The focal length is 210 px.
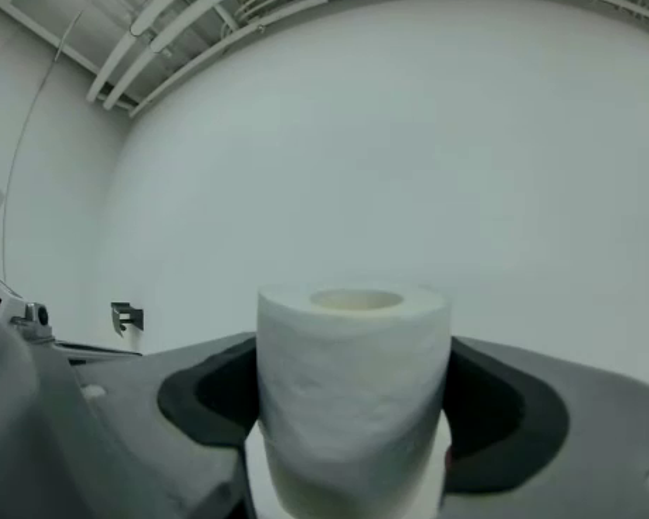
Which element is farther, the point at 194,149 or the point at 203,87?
the point at 203,87

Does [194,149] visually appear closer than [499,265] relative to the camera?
No

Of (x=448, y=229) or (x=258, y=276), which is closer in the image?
(x=448, y=229)

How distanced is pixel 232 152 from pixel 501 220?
2.724ft

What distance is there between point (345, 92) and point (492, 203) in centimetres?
52.5

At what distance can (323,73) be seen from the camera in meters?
0.58

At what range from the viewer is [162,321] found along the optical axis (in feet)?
2.42

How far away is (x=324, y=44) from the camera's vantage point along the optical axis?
23.87 inches

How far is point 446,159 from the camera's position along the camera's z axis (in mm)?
403

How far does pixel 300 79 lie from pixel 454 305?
0.86 metres

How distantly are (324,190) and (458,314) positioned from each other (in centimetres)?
41.6

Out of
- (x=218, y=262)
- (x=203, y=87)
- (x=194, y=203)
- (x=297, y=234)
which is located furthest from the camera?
(x=203, y=87)

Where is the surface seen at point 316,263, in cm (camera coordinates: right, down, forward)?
(-2.0, 1.0, 50.2)

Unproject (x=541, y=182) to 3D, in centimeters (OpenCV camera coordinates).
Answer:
(47.8, -16.0, 31.2)

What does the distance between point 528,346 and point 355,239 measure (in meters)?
0.44

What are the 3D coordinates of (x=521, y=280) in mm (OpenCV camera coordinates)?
(391, 54, 326)

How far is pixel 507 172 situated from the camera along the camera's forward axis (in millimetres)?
346

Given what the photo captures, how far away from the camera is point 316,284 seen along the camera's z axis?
49.7 centimetres

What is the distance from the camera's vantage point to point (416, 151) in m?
0.43

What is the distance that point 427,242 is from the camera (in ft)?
1.34

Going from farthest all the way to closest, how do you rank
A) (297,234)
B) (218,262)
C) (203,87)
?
(203,87), (218,262), (297,234)

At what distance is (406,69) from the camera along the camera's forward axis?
0.46m

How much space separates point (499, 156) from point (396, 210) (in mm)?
280
